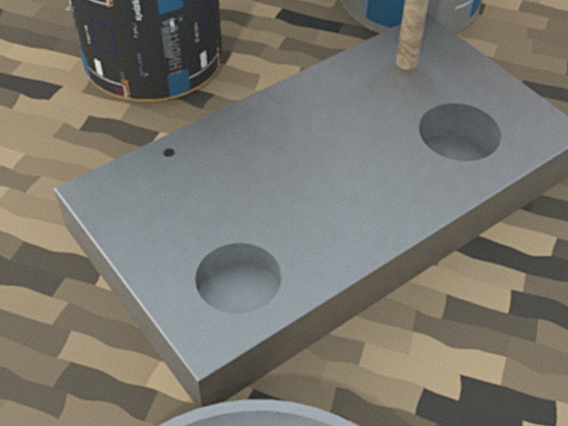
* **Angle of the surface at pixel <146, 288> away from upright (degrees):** 90 deg
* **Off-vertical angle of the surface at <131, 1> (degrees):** 0 deg
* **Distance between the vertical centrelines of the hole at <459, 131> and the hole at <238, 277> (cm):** 11.5 centimetres
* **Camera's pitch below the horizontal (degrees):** 50 deg
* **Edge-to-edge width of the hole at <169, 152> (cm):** 0.5 centimetres
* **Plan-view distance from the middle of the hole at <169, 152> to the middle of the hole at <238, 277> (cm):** 6.7 centimetres
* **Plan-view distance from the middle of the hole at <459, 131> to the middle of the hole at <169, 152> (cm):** 11.8 centimetres
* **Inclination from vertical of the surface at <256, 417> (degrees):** 10 deg
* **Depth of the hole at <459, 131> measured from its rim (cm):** 1.8 centimetres
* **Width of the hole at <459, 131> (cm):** 3.4 centimetres
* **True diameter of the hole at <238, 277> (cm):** 3.0 centimetres
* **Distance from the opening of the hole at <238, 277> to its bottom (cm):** 1.2 centimetres
